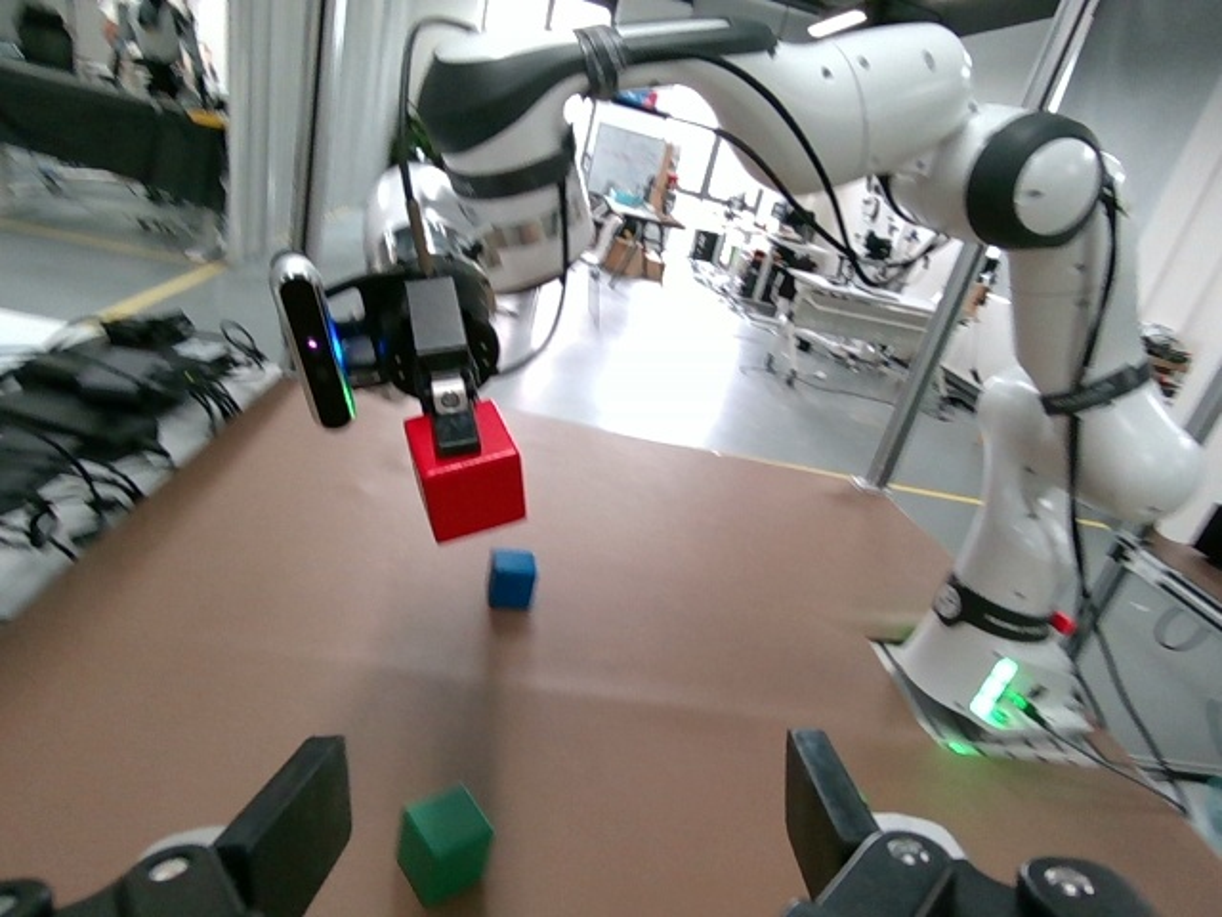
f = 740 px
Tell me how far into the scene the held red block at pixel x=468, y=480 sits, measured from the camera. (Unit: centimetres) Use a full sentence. In camera coordinates, the held red block at pixel x=468, y=480 has a depth of 36.7 cm.
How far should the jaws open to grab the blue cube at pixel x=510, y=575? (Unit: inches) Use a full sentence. The width across the blue cube at pixel x=510, y=575 works out to 2.2 in.
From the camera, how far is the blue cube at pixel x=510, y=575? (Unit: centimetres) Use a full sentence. The depth of the blue cube at pixel x=510, y=575 is 86.0 cm.
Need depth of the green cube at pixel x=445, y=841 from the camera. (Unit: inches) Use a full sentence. Along the camera's viewing axis, the green cube at pixel x=445, y=841 is 20.2 in out.
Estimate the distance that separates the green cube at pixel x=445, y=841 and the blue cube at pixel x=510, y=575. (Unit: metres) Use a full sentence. The distance from the green cube at pixel x=445, y=841 to the blue cube at pixel x=510, y=575 is 0.373 m.
